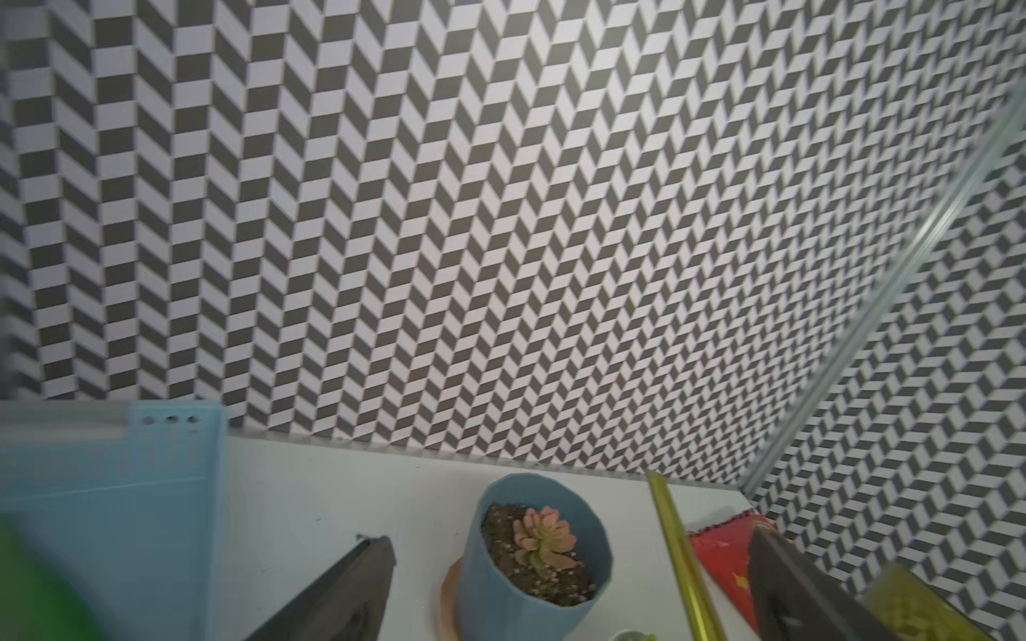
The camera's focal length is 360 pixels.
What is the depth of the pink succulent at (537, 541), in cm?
36.0
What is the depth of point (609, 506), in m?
0.611
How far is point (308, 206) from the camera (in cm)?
38.0
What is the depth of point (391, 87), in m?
0.353
